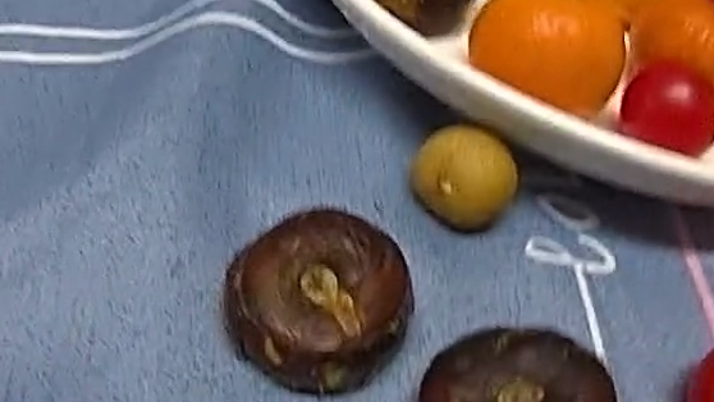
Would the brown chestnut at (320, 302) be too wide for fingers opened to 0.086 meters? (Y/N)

N.

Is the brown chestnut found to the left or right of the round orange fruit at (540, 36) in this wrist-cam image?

Left.

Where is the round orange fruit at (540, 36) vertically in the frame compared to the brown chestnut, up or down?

Up.

